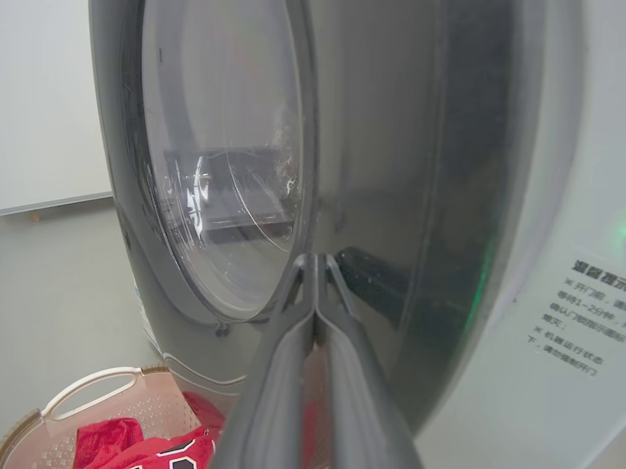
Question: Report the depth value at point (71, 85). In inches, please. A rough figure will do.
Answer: Around 35 in.

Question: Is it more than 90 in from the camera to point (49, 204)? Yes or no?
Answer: no

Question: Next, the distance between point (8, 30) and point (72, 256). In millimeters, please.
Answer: Looks like 587 mm.

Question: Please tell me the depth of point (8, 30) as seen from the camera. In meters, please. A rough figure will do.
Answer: 0.77 m, roughly.

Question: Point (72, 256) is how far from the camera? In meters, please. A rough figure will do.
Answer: Looks like 0.89 m.

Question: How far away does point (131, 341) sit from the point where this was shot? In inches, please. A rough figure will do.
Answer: 25 in, roughly.

